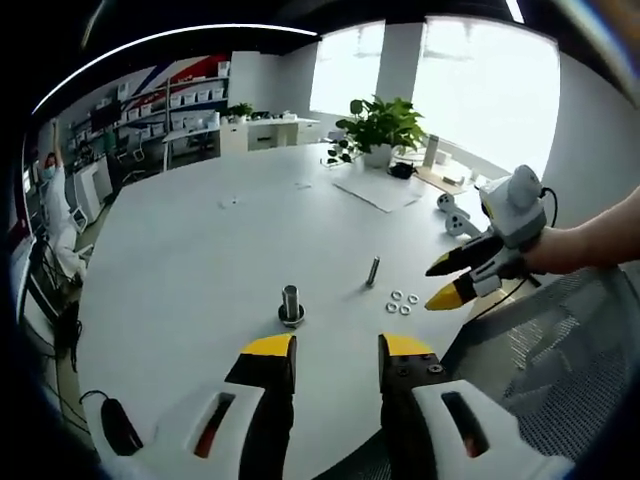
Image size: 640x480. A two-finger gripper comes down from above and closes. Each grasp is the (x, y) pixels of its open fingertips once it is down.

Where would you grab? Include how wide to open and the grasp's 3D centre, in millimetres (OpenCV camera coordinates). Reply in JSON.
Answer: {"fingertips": [[275, 306], [306, 304]], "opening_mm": 40, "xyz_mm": [-57, 81, 263]}

